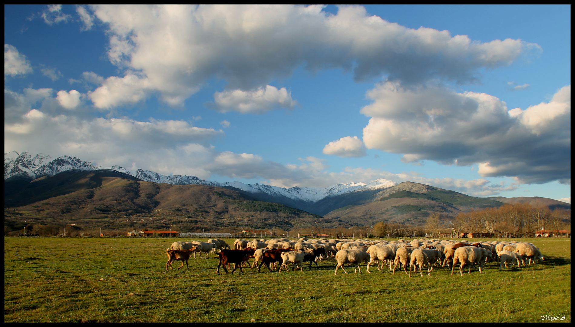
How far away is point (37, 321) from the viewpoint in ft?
28.2

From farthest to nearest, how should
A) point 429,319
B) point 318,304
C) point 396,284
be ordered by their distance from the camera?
point 396,284 → point 318,304 → point 429,319

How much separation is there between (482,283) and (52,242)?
63245 millimetres

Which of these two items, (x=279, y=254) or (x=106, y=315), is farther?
(x=279, y=254)

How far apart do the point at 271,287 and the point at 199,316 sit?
4.88 metres

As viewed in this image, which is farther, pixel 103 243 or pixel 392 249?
pixel 103 243

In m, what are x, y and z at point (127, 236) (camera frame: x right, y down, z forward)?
(-45.38, 20.77, 77.88)

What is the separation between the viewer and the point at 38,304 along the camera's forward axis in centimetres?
1029

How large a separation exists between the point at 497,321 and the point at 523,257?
63.2ft

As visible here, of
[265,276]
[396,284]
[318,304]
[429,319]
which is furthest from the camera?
[265,276]

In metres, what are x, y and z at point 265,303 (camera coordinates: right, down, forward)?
(-0.84, 5.40, 10.59)

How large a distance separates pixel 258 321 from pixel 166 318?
308cm

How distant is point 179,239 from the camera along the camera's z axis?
61.5 m

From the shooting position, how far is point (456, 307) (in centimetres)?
1018

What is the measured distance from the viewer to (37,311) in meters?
9.54

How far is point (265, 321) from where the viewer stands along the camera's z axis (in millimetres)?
8711

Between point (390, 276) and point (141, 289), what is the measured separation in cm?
1372

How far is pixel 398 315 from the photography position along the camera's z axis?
9.33 meters

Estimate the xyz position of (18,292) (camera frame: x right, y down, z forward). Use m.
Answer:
(-11.69, 5.62, 11.98)

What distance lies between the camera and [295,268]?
2097 cm

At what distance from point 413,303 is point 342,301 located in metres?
2.72

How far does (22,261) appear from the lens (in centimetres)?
2197

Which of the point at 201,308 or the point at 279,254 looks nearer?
the point at 201,308
